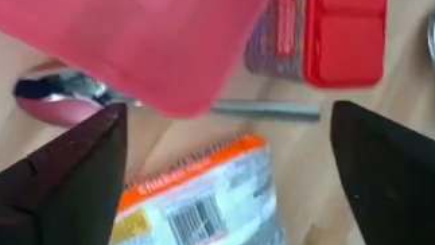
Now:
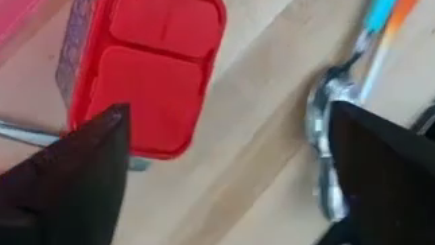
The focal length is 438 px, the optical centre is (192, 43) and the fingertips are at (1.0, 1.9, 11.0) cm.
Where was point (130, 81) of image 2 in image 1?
[341, 38]
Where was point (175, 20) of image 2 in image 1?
out of view
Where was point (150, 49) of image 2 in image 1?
[347, 15]
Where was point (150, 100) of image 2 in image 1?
[355, 47]
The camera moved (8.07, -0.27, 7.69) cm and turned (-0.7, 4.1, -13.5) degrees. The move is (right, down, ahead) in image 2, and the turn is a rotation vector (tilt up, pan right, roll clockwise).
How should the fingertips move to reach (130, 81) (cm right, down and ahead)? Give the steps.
In image 1: (341, 38)
Lens distortion: small
With the camera's turn undone = (341, 38) rotated by (0.7, -4.1, 13.5) degrees = (305, 63)
Disparity in x = 305 - 130 = 175 px
Pixels from centre = 305 - 192 = 113 px
Depth = (focal length * move right - pixels from centre * move ahead) / disparity = (438 * 8.07 - 113 * 7.69) / 175 = (3534.66 - 868.97) / 175 = 2665.69 / 175 = 15.2 cm
Right of the camera = (x - centre x) * depth / focal length = (130 - 192) * 15.2 / 438 = -2.2 cm
Down from the camera = (y - centre y) * depth / focal length = (81 - 43) * 15.2 / 438 = 1.3 cm
From the fingertips = (right, down, depth) - fingertips = (-2.2, 1.3, 15.2) - (1.0, 1.9, 11.0) = (-3.2, -0.6, 4.2) cm
Would closing now pinch that exact spot? no
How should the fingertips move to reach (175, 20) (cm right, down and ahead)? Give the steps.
In image 1: out of view, so can't triangulate
Depth by eye: about 15.5 cm
Right of the camera = (x - centre x) * depth / focal length = (175 - 192) * 15.5 / 438 = -0.6 cm
Down from the camera = (y - centre y) * depth / focal length = (20 - 43) * 15.5 / 438 = -0.8 cm
From the fingertips = (right, down, depth) - fingertips = (-0.6, -0.8, 15.5) - (1.0, 1.9, 11.0) = (-1.6, -2.7, 4.5) cm
Would closing now pinch that exact spot? no
